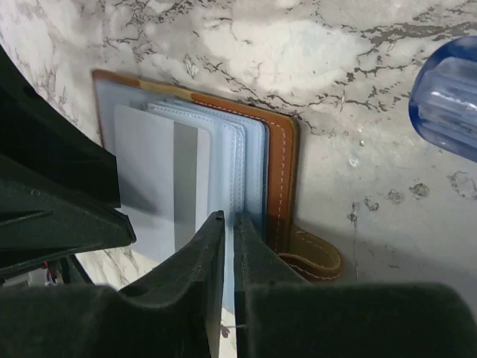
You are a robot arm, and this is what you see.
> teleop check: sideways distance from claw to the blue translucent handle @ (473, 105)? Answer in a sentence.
Centering the tool tip on the blue translucent handle @ (473, 105) calls for a sideways translation of 4.9 centimeters right.
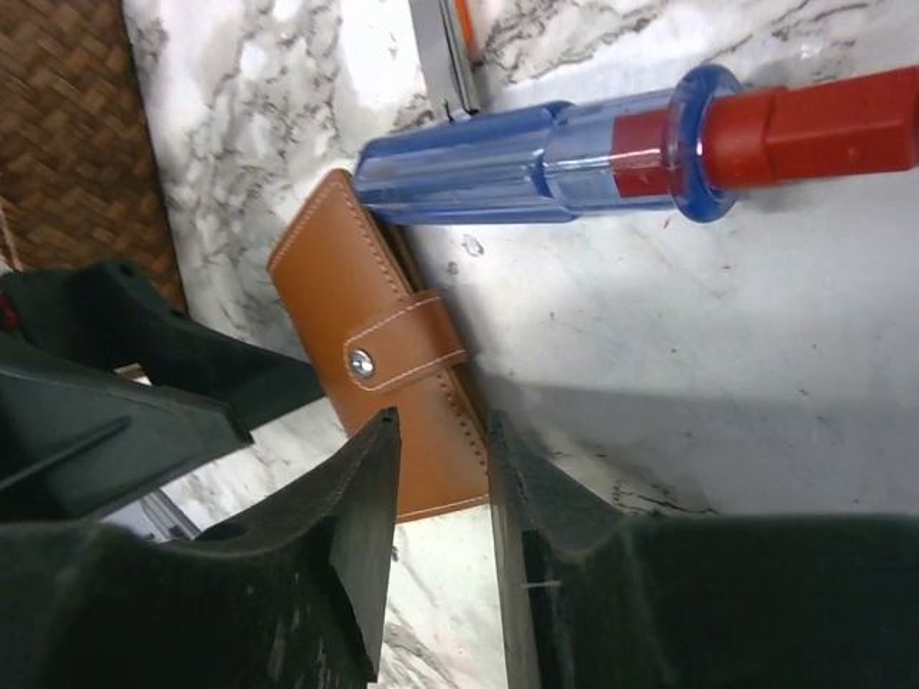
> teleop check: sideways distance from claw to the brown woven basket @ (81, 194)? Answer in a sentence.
Centering the tool tip on the brown woven basket @ (81, 194) calls for a sideways translation of 19.9 centimeters left.
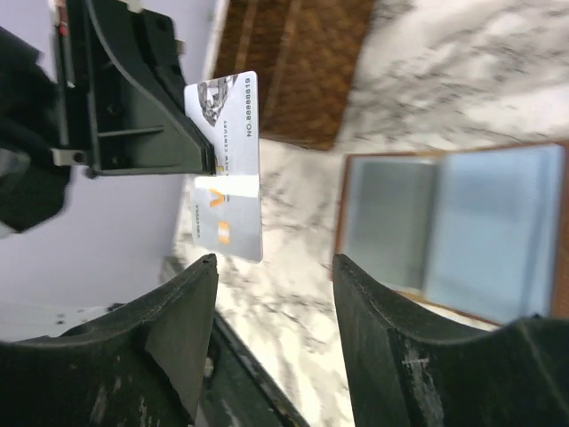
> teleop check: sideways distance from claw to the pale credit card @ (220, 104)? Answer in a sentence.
Centering the tool tip on the pale credit card @ (220, 104) calls for a sideways translation of 2.6 centimeters left.
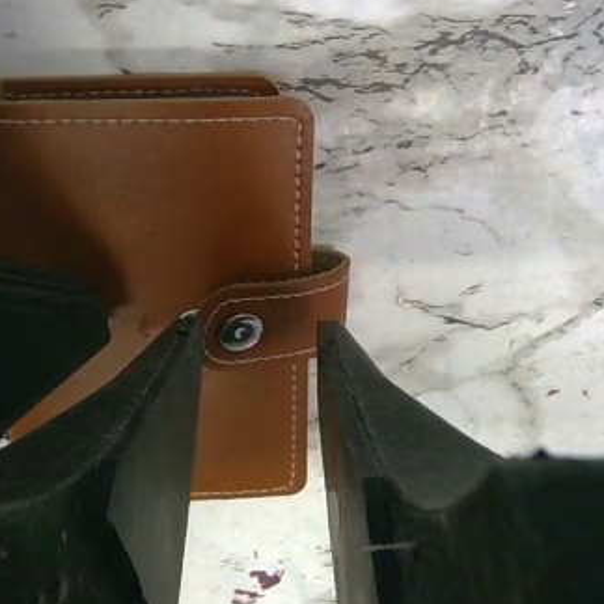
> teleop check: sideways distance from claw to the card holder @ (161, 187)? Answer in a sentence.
Centering the tool tip on the card holder @ (161, 187) calls for a sideways translation of 1.9 centimeters left.
